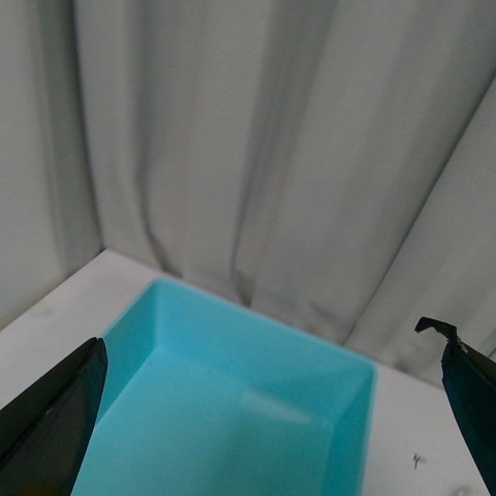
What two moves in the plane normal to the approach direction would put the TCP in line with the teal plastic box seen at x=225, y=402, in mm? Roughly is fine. 12 to the left / 292 down
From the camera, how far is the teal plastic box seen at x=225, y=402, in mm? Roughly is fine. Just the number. 445
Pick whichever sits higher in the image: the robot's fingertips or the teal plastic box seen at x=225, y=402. the robot's fingertips
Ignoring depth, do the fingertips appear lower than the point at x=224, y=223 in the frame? yes
